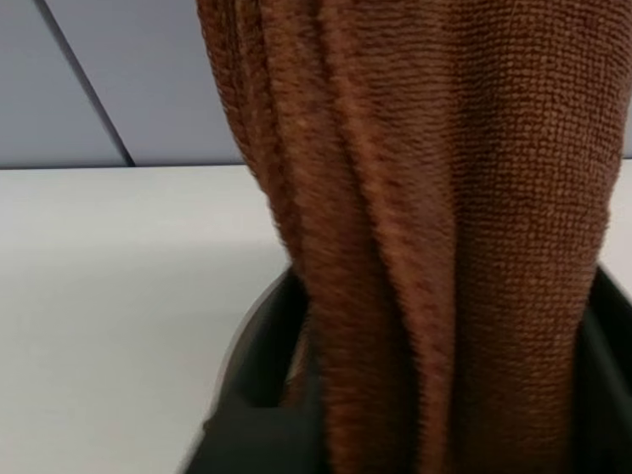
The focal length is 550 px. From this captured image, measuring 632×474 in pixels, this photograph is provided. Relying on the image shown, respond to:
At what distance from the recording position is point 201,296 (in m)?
0.260

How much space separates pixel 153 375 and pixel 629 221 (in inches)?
9.53

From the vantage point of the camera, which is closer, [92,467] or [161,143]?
[92,467]

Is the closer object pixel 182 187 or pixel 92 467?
pixel 92 467

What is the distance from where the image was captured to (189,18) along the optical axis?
20.4 centimetres

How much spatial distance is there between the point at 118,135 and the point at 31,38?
59 millimetres

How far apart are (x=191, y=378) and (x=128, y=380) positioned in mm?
26

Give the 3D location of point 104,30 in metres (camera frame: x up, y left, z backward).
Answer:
(0.075, 0.076, -0.211)

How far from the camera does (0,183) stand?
0.292m

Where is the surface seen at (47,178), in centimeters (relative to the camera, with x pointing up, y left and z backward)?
(2.9, 13.1, -29.0)

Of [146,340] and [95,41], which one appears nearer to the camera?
[95,41]

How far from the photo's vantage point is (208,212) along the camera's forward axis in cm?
28.0

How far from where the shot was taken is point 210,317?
255 millimetres

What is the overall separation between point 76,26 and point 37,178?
106mm

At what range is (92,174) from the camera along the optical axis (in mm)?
289

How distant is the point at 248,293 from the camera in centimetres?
25.9

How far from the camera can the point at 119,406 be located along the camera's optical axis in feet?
0.778
